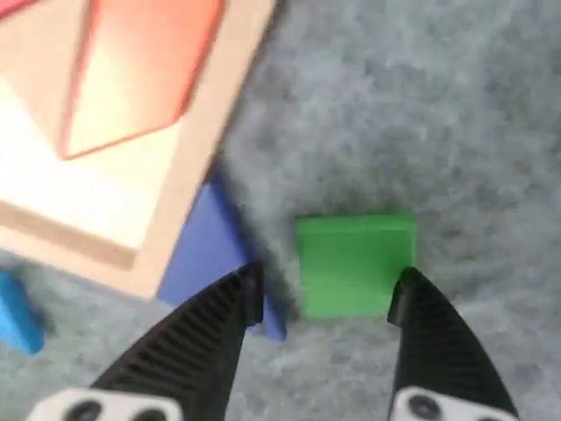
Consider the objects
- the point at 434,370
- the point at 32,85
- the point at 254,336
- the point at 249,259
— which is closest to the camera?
the point at 434,370

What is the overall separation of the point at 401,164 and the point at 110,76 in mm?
80

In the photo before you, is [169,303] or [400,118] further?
[169,303]

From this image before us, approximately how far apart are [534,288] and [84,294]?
0.502ft

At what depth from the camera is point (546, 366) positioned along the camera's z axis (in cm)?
14.6

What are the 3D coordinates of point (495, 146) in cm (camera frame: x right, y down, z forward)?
(5.9, -1.6, 10.8)

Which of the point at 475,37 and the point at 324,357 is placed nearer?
the point at 475,37

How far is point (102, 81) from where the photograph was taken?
0.328ft

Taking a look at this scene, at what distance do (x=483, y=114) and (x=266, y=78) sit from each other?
57 mm

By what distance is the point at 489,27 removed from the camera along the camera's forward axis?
3.71 inches

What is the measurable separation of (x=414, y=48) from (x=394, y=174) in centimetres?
3.4

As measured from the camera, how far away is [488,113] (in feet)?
0.34

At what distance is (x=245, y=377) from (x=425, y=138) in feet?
0.37

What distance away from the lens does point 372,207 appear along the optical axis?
0.12m

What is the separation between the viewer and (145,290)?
0.13 meters

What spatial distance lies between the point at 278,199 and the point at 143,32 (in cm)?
5.7

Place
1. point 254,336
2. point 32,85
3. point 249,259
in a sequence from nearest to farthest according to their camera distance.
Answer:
point 32,85 → point 249,259 → point 254,336

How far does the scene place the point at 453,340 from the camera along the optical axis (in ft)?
0.29

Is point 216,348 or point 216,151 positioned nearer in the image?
point 216,348

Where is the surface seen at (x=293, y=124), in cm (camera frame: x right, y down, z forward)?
(0.5, -2.2, 11.0)

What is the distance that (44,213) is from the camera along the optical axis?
0.12 m

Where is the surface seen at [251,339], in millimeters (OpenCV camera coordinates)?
(-9, 50, 149)

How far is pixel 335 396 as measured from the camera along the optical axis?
161 millimetres
